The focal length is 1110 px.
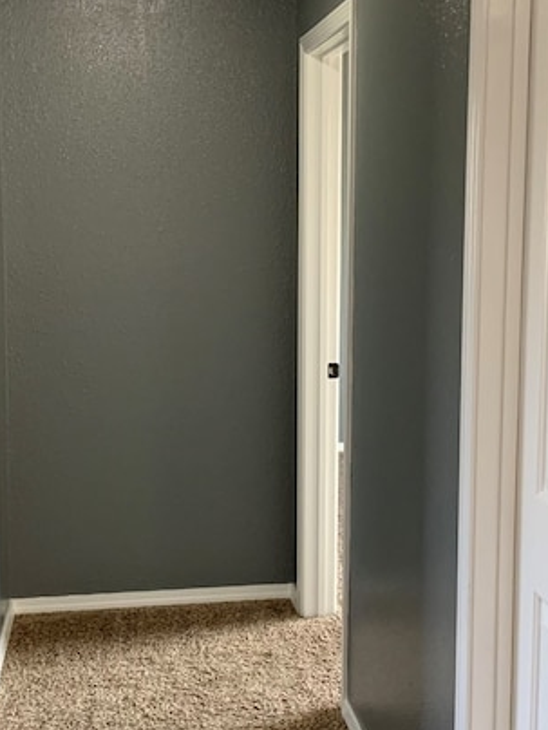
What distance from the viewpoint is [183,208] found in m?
4.03

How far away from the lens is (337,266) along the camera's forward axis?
4001 millimetres

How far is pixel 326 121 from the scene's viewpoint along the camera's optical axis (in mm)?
3932

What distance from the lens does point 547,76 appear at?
1918 millimetres

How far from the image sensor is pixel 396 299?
8.70ft

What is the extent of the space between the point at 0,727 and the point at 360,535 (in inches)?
47.3

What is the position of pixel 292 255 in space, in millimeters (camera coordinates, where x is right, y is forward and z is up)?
(69, 4130, 408)

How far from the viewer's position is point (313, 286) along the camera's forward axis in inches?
157

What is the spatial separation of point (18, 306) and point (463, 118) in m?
2.27

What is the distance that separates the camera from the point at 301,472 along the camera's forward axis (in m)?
4.08

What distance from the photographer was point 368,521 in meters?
2.95

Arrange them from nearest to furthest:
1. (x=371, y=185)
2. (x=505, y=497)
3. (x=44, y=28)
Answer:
(x=505, y=497) → (x=371, y=185) → (x=44, y=28)

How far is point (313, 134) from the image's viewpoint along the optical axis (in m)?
3.93

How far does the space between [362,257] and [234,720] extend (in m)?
1.41

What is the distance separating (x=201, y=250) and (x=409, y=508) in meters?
1.77

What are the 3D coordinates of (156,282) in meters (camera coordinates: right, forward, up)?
(-0.43, 4.06, 0.30)

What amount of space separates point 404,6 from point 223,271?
1.69 metres

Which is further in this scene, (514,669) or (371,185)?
(371,185)

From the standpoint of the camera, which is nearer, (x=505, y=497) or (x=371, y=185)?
(x=505, y=497)

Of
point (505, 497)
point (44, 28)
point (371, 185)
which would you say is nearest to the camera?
point (505, 497)

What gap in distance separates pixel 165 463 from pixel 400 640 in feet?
5.48

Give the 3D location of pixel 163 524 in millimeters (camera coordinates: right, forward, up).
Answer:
(-410, 4182, -597)

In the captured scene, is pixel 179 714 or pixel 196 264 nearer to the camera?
pixel 179 714
